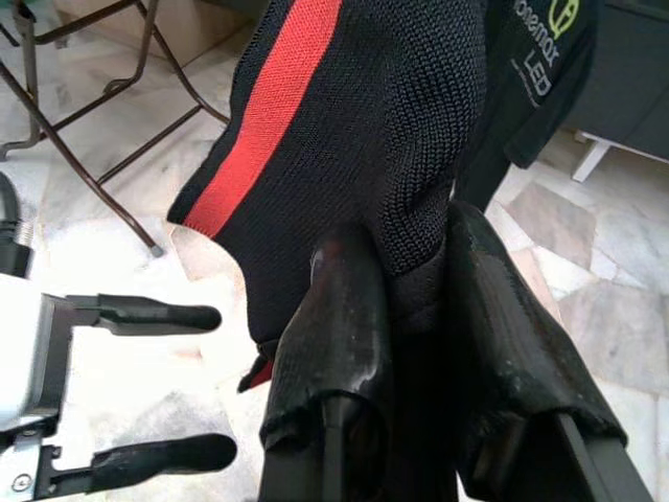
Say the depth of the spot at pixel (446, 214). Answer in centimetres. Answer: approximately 7.4cm
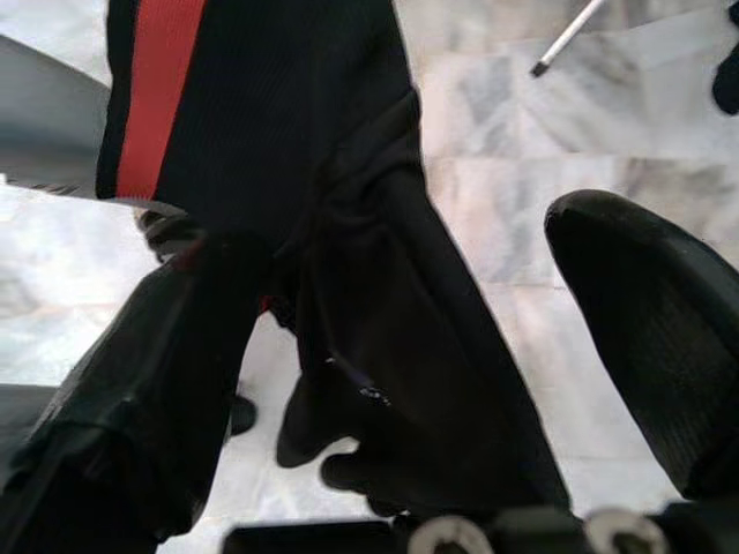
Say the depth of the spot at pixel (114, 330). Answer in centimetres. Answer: approximately 6.3cm
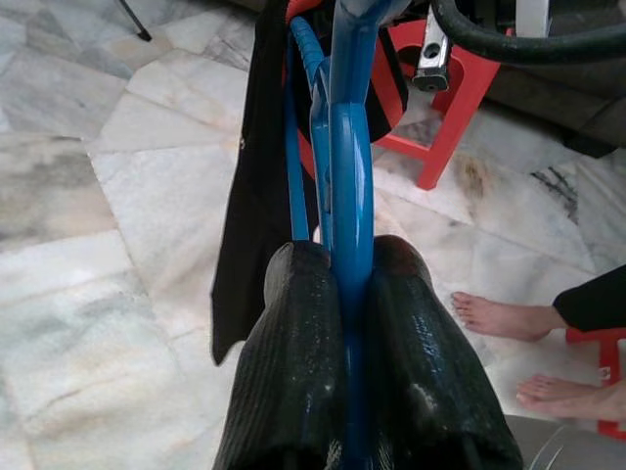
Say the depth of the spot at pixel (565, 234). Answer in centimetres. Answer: approximately 118.7cm
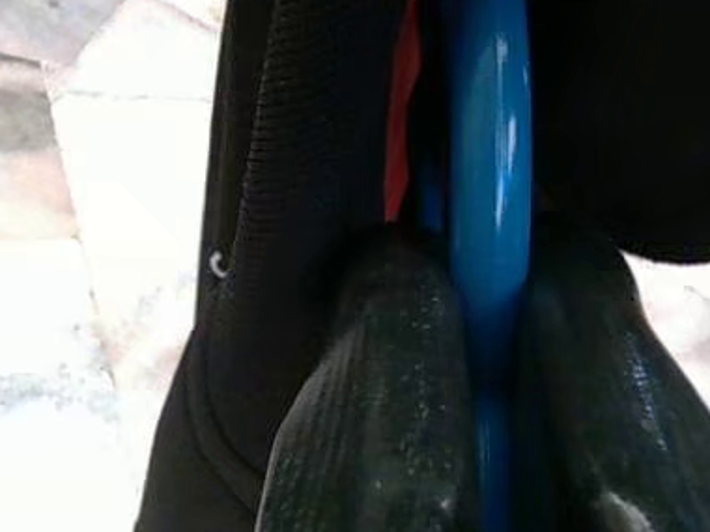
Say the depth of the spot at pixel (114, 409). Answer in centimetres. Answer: approximately 85.2cm
